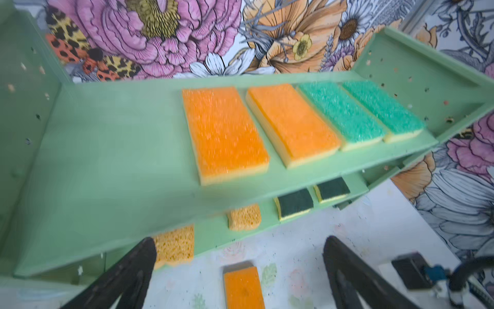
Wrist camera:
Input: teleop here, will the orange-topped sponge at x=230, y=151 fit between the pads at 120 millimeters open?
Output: yes
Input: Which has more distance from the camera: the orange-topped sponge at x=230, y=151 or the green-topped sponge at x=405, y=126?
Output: the green-topped sponge
